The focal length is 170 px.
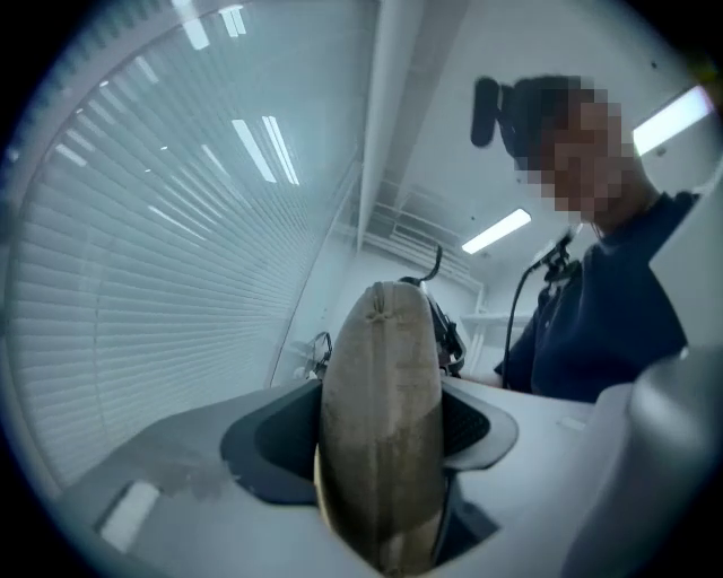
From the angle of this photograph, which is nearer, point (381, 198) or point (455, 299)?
point (381, 198)

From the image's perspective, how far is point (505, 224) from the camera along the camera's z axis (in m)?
1.592

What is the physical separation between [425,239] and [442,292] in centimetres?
121.6

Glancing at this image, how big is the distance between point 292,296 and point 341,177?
0.758 metres

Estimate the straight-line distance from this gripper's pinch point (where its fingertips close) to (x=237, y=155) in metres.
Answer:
0.464

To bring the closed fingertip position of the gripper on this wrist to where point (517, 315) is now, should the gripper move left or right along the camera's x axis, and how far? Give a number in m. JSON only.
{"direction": "right", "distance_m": 2.231}

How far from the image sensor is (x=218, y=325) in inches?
15.07

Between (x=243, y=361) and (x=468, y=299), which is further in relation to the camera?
(x=468, y=299)

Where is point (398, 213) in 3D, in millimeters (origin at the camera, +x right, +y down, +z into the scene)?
(594, -1441, 2983)

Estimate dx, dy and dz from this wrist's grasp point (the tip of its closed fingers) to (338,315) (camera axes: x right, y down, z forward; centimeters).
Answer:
(-53.8, 41.3, 307.8)

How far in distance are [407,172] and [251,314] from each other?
254.6cm

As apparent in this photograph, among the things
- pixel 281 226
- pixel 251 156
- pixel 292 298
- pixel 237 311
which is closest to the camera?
pixel 251 156

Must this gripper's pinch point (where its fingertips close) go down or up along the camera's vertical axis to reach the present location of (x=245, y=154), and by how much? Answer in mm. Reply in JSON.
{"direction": "up", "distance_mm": 358}

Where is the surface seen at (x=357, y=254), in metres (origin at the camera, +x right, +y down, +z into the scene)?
(-0.173, -0.730, 3.342)

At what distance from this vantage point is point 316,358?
9.223 feet

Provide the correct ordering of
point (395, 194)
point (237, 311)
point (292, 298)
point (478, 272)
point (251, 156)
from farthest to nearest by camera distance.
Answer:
1. point (478, 272)
2. point (395, 194)
3. point (292, 298)
4. point (237, 311)
5. point (251, 156)

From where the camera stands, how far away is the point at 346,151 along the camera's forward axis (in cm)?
80.0

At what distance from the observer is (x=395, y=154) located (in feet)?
6.090

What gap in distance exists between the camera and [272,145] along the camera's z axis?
32.9 centimetres

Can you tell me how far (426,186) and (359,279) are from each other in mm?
1992

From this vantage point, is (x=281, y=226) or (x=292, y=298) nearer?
(x=281, y=226)

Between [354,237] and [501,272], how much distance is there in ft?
10.307

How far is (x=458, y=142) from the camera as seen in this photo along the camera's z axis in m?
1.394

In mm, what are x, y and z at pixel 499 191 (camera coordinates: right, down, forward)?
(1789, -1341, 1740)

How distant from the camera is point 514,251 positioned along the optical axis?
248.6 centimetres

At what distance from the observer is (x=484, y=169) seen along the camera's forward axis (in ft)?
5.157

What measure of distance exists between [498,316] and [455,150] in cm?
252.0
